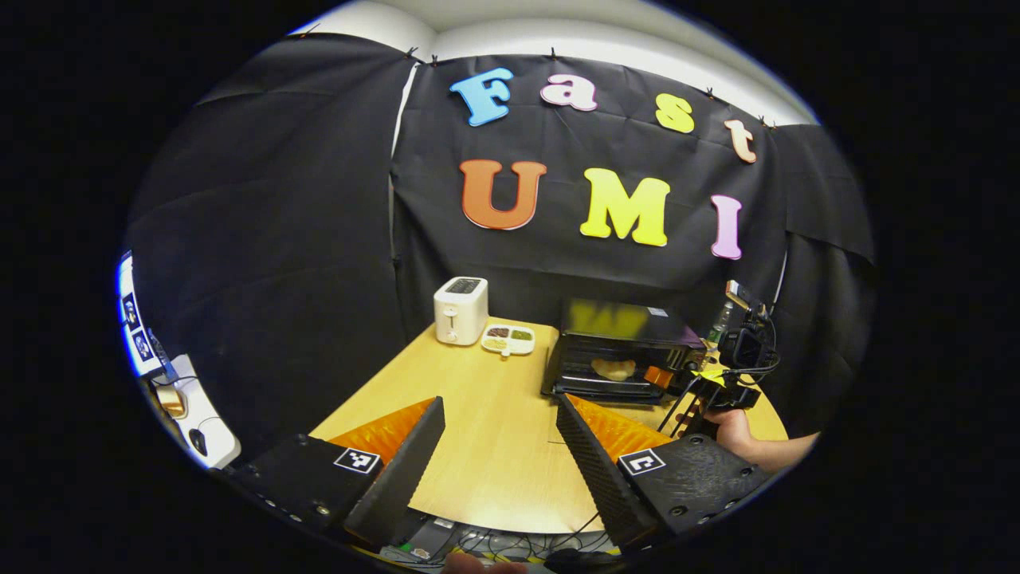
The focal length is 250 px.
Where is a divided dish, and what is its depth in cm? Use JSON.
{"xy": [509, 339], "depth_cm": 76.9}
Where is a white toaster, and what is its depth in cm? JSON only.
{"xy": [460, 309], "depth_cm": 67.0}
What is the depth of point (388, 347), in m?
0.974
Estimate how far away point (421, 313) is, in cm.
105.4
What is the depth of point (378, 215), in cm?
79.2
